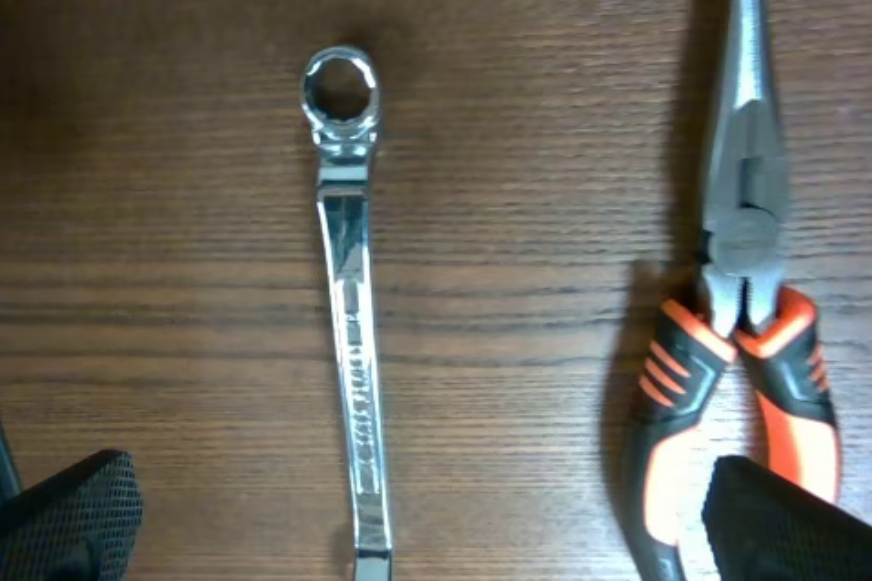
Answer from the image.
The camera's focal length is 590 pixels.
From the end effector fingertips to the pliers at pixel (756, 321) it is 0.092m.
